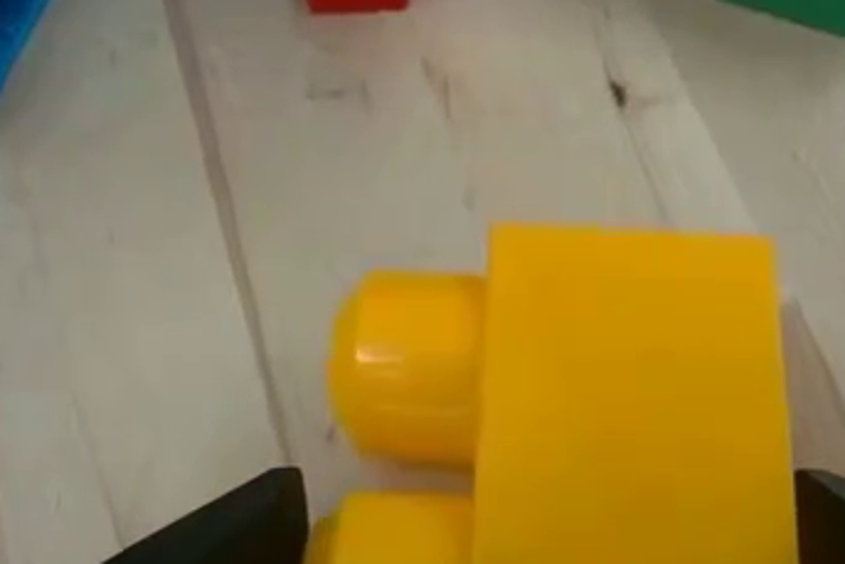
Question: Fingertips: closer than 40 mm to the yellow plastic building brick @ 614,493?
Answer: Yes.

